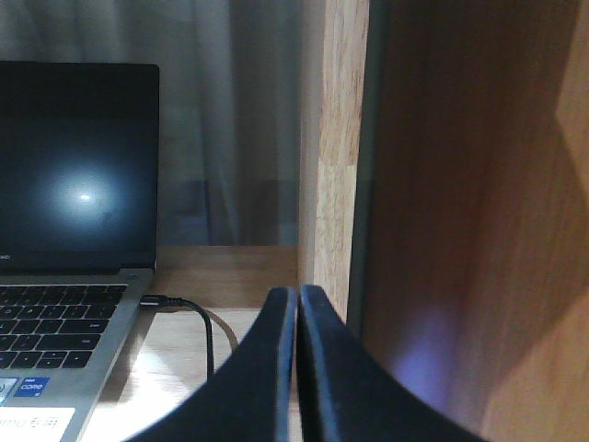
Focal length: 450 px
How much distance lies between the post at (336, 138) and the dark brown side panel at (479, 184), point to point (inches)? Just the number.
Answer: 7.5
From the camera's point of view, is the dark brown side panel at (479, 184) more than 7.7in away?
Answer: yep
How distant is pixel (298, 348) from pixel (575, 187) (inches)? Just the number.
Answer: 8.7
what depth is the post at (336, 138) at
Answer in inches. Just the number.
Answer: 8.4
